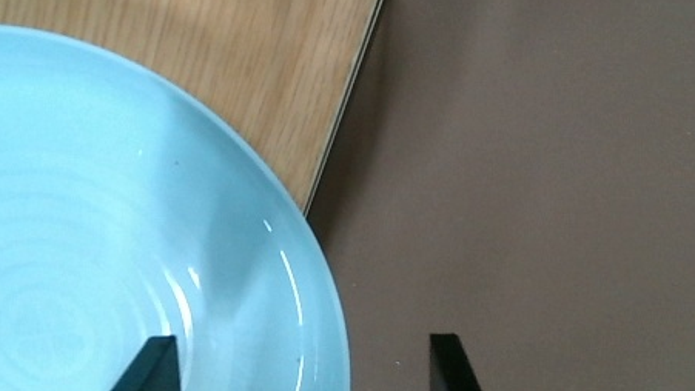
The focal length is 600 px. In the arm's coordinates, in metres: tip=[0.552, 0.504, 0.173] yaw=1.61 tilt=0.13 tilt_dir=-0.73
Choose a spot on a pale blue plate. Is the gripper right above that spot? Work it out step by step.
Pale blue plate: pixel (53, 211)
Going straight down, the gripper lands at: (303, 357)
Error right in the picture: about -0.067 m
Error up in the picture: about 0.041 m
Picture right, in the arm's axes = (cos(yaw), sin(yaw)) = (cos(1.61), sin(1.61)) = (-0.039, 0.999)
Picture up, in the arm's axes = (-sin(yaw), cos(yaw)) = (-0.999, -0.039)
Move = error right * picture right + error up * picture up = -0.067 * (-0.039, 0.999) + 0.041 * (-0.999, -0.039) = (-0.038, -0.069) m
New position = tip + move = (0.552, 0.504) + (-0.038, -0.069) = (0.514, 0.435) m
Distance to move = sqrt((-0.038)^2 + (-0.069)^2) = 0.079 m
Lined up (within 0.02 m)? 0.079 >= 0.02, so no
